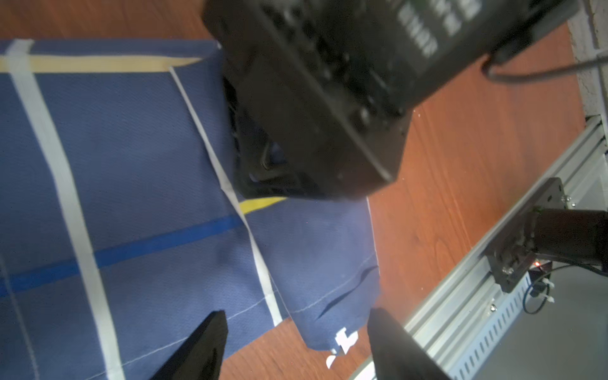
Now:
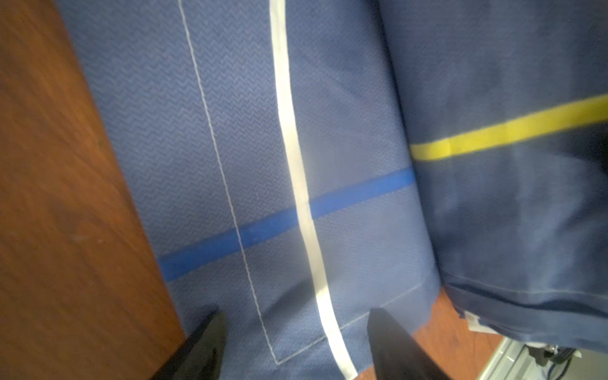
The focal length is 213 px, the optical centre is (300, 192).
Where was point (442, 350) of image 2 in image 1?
[405, 239]
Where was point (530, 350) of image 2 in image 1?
[493, 274]
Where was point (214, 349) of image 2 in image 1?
on the gripper
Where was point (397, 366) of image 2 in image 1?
on the gripper
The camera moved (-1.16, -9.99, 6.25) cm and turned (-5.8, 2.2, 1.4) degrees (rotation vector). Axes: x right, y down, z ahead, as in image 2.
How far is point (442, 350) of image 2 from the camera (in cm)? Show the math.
In image 1: (405, 239)
Lens distortion: small, but non-square pixels can throw off triangulation
Depth ~ 17.4 cm
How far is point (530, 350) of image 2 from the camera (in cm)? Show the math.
In image 1: (493, 274)
Lens distortion: small, but non-square pixels can throw off triangulation
Depth ~ 23.8 cm
